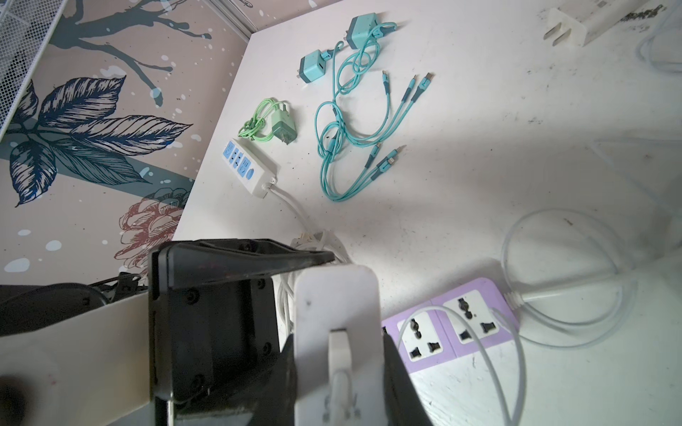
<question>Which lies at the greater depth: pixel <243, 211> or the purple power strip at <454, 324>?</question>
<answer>pixel <243, 211></answer>
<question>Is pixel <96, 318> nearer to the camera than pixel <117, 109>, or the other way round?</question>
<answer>pixel <96, 318></answer>
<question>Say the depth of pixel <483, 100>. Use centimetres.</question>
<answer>27.9</answer>
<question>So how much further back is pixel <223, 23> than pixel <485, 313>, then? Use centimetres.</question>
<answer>49.0</answer>
